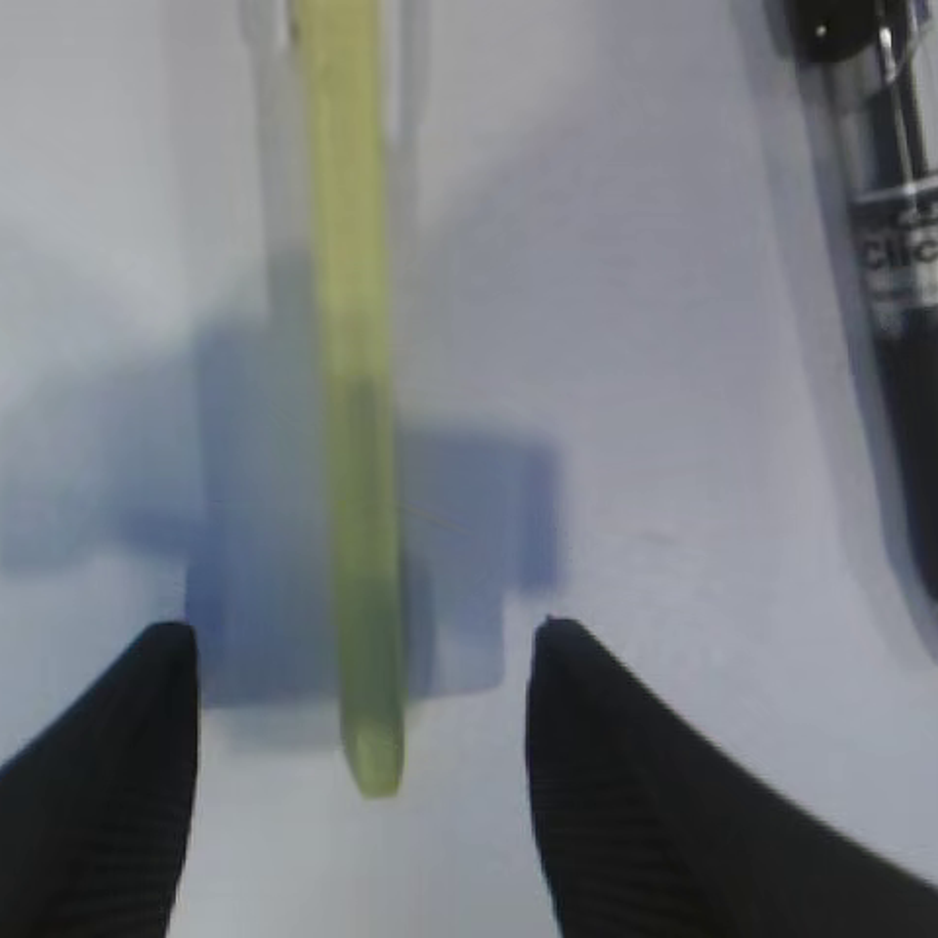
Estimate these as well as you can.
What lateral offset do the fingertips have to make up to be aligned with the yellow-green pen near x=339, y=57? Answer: 0.3 centimetres to the left
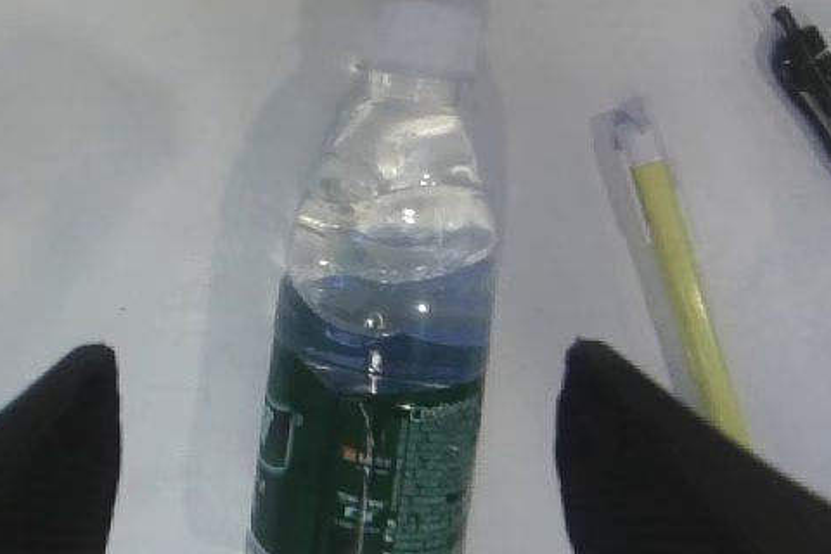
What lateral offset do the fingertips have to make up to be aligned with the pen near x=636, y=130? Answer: 9.2 centimetres to the right
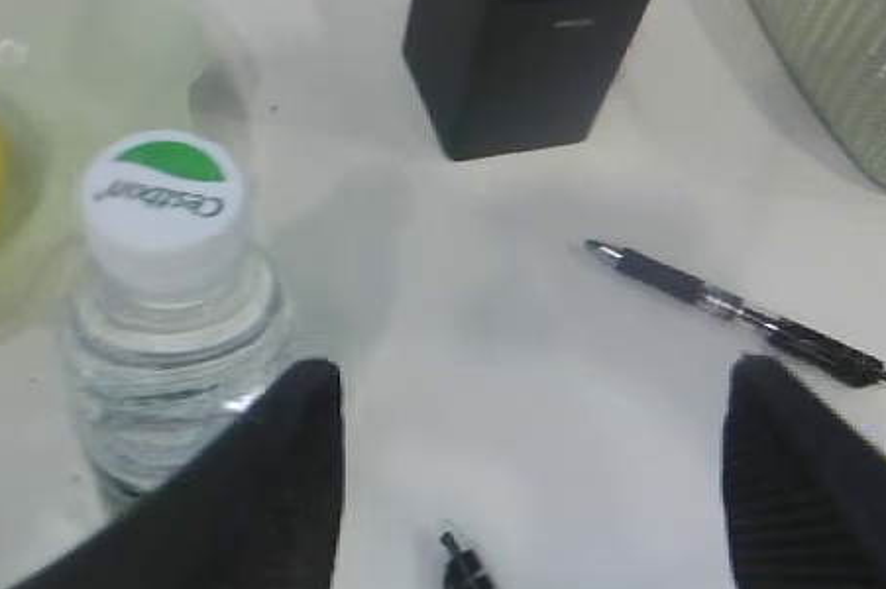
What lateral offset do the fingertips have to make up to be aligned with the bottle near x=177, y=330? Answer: 7.7 centimetres to the left
